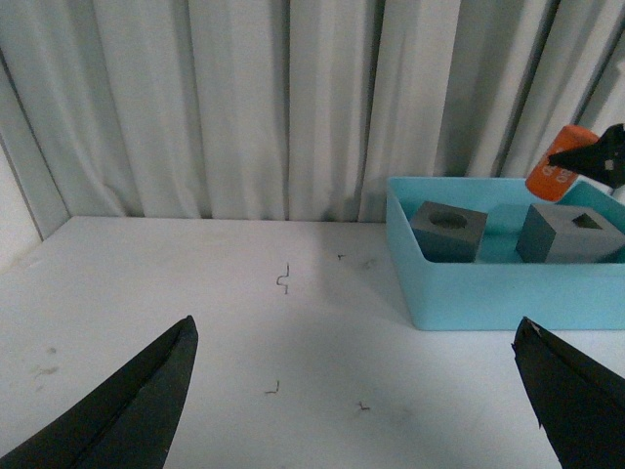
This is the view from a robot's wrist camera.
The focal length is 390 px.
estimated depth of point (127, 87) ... 537 mm.
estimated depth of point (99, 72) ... 545 mm.
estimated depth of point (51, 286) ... 520 mm.
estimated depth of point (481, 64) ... 544 mm.
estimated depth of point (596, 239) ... 498 mm.
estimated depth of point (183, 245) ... 604 mm.
